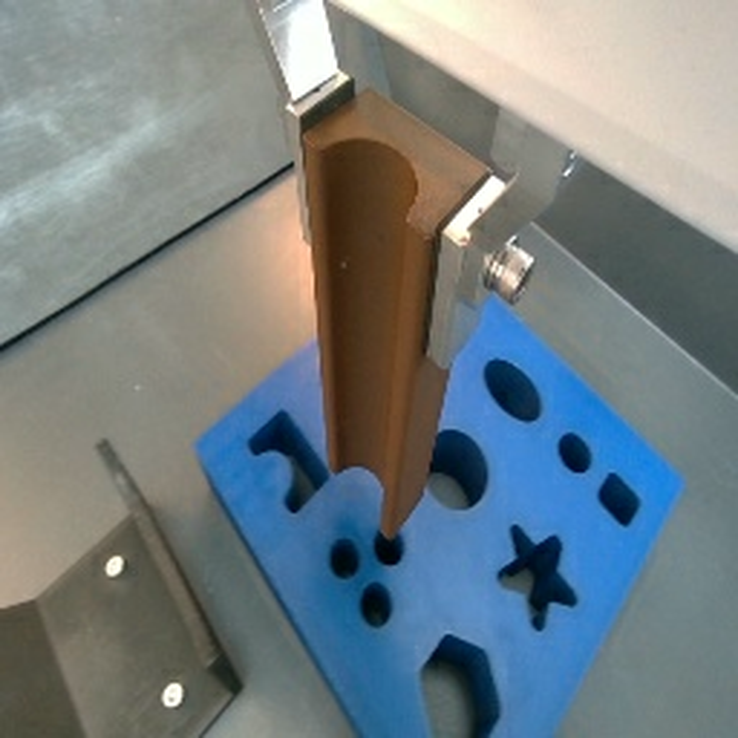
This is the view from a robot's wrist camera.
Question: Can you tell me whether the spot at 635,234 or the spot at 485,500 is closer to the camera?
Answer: I'd say the spot at 485,500.

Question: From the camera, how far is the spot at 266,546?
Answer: 26.0 cm from the camera.

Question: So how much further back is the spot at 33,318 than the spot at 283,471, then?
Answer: 10.2 cm, approximately.

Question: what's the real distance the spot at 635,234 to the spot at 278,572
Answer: ~37.1 cm

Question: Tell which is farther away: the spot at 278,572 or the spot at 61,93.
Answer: The spot at 61,93 sits farther back.

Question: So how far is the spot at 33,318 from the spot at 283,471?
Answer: approx 26.7 cm

